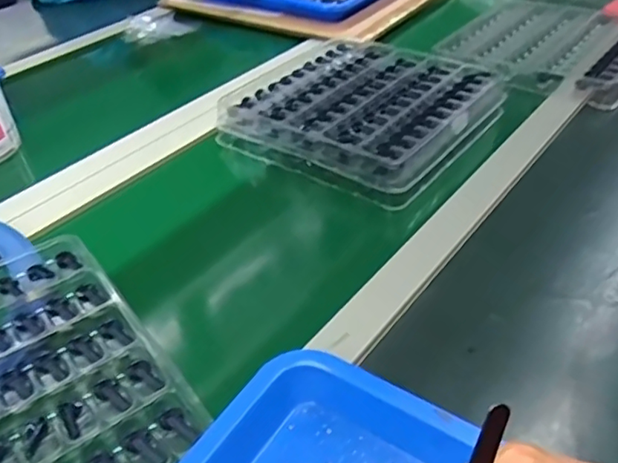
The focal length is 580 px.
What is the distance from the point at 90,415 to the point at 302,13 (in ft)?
2.423

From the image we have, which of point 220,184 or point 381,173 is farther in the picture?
point 220,184

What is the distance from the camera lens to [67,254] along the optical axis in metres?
0.495

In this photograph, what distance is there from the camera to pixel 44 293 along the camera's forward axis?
1.509 ft

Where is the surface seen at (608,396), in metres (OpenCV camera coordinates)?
(0.211, 0.117, 0.410)

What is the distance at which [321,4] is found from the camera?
2.977ft

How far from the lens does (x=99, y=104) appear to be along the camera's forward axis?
1.513 meters

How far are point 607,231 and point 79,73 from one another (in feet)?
4.227

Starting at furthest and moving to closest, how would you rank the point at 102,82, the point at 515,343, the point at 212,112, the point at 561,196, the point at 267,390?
the point at 102,82 → the point at 212,112 → the point at 561,196 → the point at 515,343 → the point at 267,390

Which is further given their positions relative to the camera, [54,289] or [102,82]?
[102,82]

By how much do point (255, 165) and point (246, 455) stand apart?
0.397 meters

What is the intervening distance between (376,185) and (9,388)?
1.174ft

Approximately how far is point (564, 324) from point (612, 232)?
5.11 inches

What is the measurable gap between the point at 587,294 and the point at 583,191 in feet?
0.493

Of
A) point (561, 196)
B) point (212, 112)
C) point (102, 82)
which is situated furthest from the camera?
point (102, 82)

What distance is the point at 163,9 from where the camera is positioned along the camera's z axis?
1.036 metres

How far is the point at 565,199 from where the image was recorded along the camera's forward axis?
0.562 meters

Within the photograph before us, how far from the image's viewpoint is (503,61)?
77.9cm

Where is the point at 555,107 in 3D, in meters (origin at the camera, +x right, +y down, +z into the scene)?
(0.311, -0.157, 0.735)

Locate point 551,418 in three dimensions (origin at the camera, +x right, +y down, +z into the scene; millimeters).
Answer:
(164, 126, 392)

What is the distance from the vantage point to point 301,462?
366 mm

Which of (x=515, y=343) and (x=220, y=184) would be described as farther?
(x=220, y=184)

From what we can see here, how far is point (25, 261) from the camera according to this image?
0.512m
